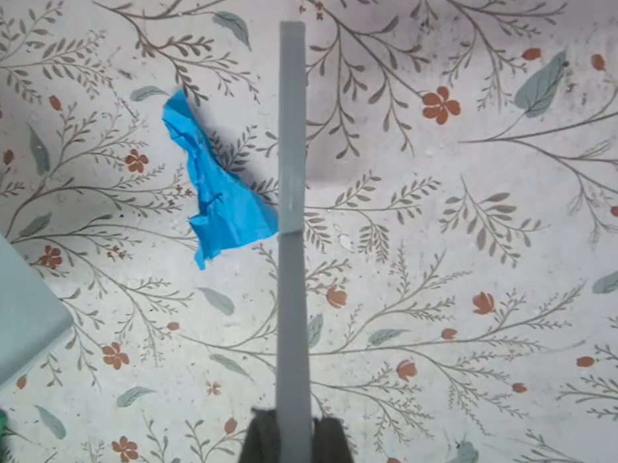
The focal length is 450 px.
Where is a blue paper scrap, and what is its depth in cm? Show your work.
Location: (233, 222)
Edge pixels: (169, 99), (240, 246)
Span in pixels = √((240 - 169)² + (246 - 99)²) = 163 px
True span ≈ 9.1 cm
Depth = focal length · true span / span in pixels = 450 · 9.1 / 163 = 25.1 cm
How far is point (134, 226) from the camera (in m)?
0.280
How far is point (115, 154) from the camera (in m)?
0.275
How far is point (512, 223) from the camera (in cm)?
23.8
